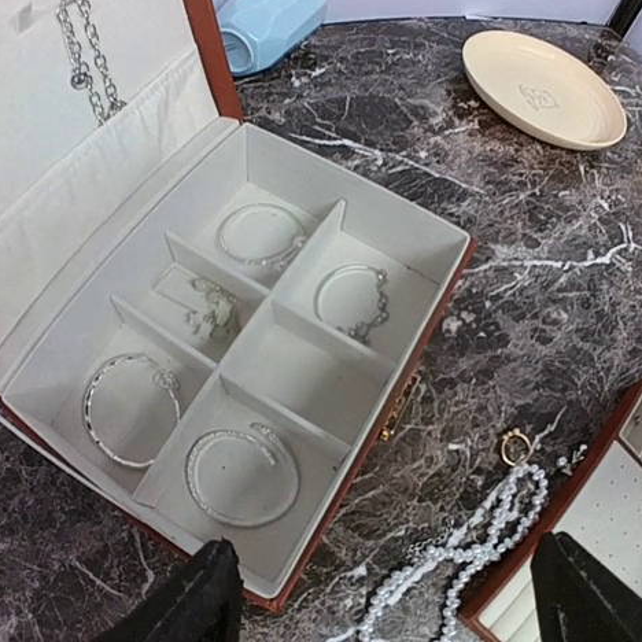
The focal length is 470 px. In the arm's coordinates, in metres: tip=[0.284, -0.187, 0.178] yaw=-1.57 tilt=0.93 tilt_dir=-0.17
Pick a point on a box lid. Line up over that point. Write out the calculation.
Box lid: pixel (40, 176)
Where the gripper would land: (321, 553)
Error right in the image ≈ -0.160 m
Error up in the image ≈ 0.153 m
Image right, in the arm's axes = (cos(yaw), sin(yaw)) = (cos(-1.57), sin(-1.57)) = (0.001, -1.000)
Image up, in the arm's axes = (-sin(yaw), cos(yaw)) = (1.000, 0.001)
Move = error right × image right + error up × image up = -0.160 × (0.001, -1.000) + 0.153 × (1.000, 0.001) = (0.153, 0.160) m
New position = tip + move = (0.284, -0.187) + (0.153, 0.160) = (0.437, -0.027) m
Length of the move = √(0.153² + 0.160²) = 0.221 m
Already lined up (within 0.02 m)? 0.221 ≥ 0.02, so no
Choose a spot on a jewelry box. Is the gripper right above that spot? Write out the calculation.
Jewelry box: pixel (195, 309)
Where the gripper would land: (321, 553)
Error right in the image ≈ -0.085 m
Error up in the image ≈ 0.139 m
Image right, in the arm's axes = (cos(yaw), sin(yaw)) = (cos(-1.57), sin(-1.57)) = (0.001, -1.000)
Image up, in the arm's axes = (-sin(yaw), cos(yaw)) = (1.000, 0.001)
Move = error right × image right + error up × image up = -0.085 × (0.001, -1.000) + 0.139 × (1.000, 0.001) = (0.139, 0.085) m
New position = tip + move = (0.284, -0.187) + (0.139, 0.085) = (0.423, -0.102) m
Length of the move = √(0.139² + 0.085²) = 0.163 m
Lined up (within 0.02 m)? 0.163 ≥ 0.02, so no
